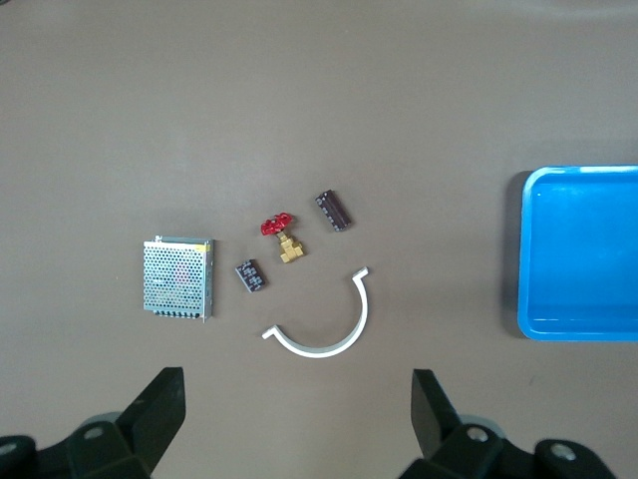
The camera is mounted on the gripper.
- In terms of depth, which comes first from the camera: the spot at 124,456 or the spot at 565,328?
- The spot at 124,456.
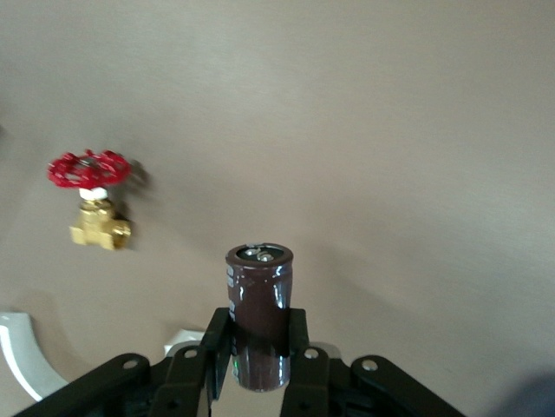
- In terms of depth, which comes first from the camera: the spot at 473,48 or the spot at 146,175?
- The spot at 473,48.
